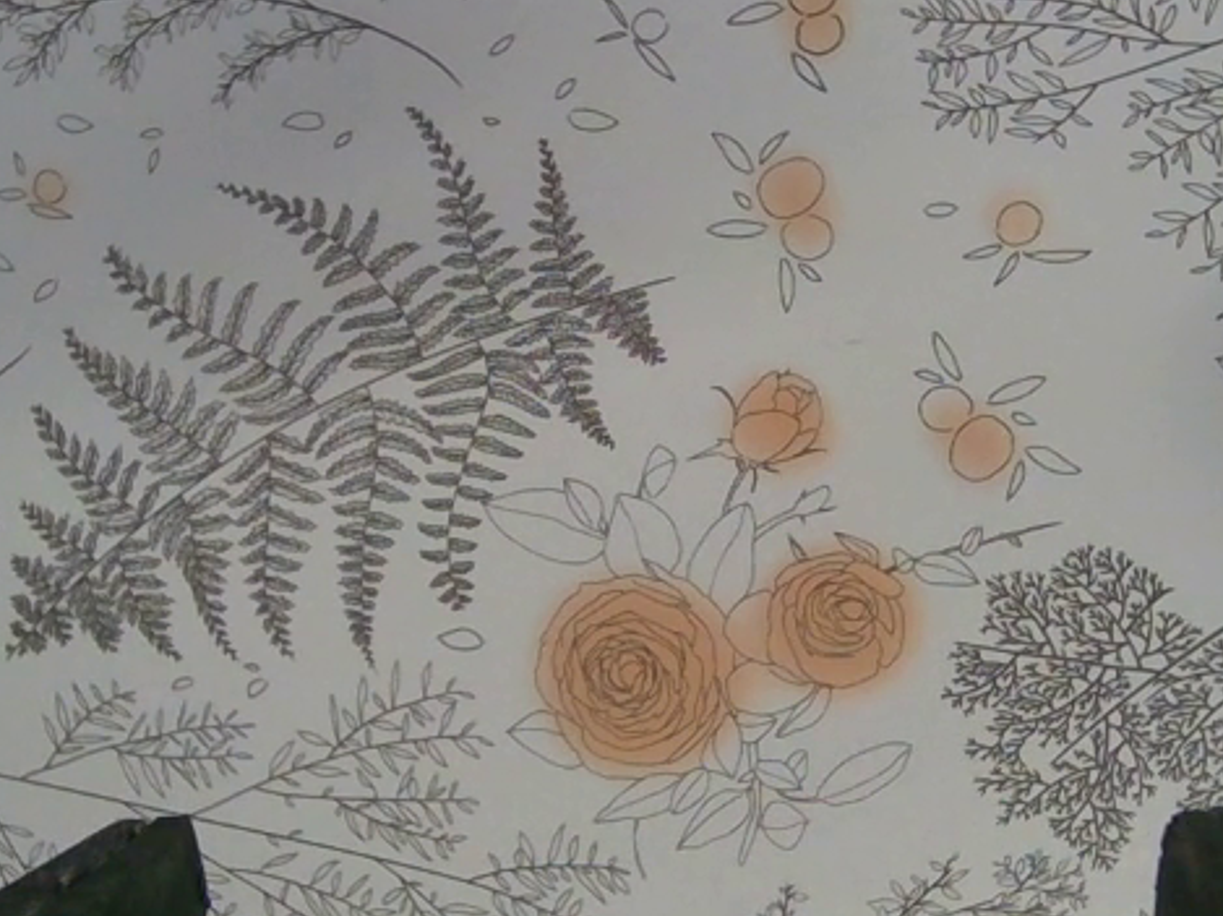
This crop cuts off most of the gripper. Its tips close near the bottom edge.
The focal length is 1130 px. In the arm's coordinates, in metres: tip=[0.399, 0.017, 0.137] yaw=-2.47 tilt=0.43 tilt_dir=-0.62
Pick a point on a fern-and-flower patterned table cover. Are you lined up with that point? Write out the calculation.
Fern-and-flower patterned table cover: pixel (588, 377)
Where the gripper would land: (754, 628)
Error right in the image ≈ -0.032 m
Error up in the image ≈ 0.050 m
Image right, in the arm's axes = (cos(yaw), sin(yaw)) = (cos(-2.47), sin(-2.47)) = (-0.783, -0.622)
Image up, in the arm's axes = (-sin(yaw), cos(yaw)) = (0.622, -0.783)
Move = error right × image right + error up × image up = -0.032 × (-0.783, -0.622) + 0.050 × (0.622, -0.783) = (0.056, -0.019) m
Goal = tip + move = (0.399, 0.017) + (0.056, -0.019) = (0.455, -0.002) m
Distance to move = √(0.056² + (-0.019)²) = 0.059 m
Lined up (within 0.02 m)? 0.059 ≥ 0.02, so no
